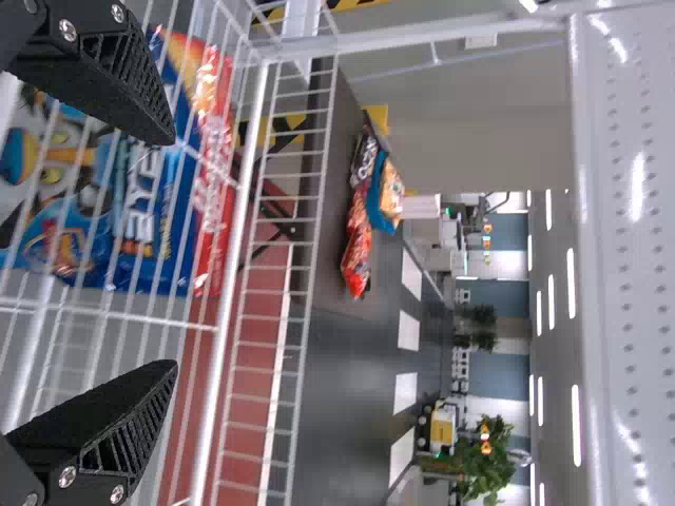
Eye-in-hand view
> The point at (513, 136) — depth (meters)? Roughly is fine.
Approx. 1.72 m.
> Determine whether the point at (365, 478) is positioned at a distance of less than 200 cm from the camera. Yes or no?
No.
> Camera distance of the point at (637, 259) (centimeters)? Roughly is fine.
Approx. 33 cm.
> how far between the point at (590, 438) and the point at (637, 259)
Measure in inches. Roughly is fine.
Approx. 6 in.
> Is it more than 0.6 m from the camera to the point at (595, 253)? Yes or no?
No.
